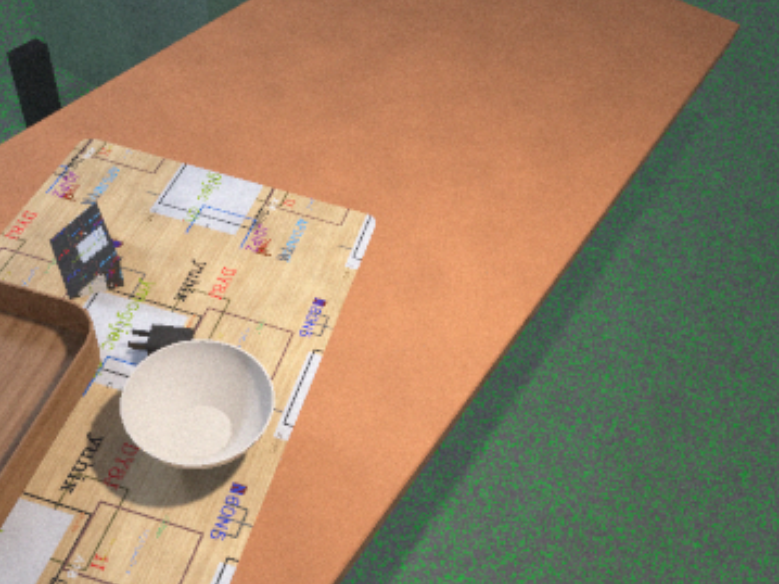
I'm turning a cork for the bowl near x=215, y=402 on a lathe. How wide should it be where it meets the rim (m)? about 0.11 metres
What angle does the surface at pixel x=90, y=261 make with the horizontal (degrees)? about 36°
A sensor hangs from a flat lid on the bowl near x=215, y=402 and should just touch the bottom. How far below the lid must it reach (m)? about 0.04 metres
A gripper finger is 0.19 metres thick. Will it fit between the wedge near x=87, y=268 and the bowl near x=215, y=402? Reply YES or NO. NO
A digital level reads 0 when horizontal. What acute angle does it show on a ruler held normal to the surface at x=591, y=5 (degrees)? about 90°
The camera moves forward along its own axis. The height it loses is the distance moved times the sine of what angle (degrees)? about 47°
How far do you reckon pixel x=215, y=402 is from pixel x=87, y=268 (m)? about 0.18 metres
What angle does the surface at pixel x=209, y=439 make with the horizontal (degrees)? about 1°
